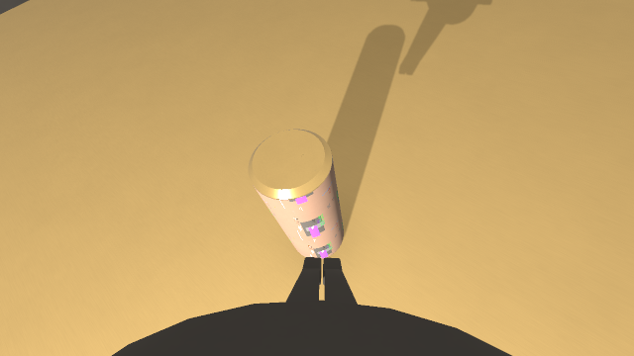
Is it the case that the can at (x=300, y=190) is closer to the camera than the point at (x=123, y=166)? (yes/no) Yes
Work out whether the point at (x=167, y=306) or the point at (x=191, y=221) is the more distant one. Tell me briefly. The point at (x=191, y=221) is more distant.
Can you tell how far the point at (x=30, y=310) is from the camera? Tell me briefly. Close to 27.5 cm.
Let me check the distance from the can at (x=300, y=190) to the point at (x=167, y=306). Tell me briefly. The distance is about 20.8 cm.
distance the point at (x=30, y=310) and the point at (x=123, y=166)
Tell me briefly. Just about 17.9 cm.
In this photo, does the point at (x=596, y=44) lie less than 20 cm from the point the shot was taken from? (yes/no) No
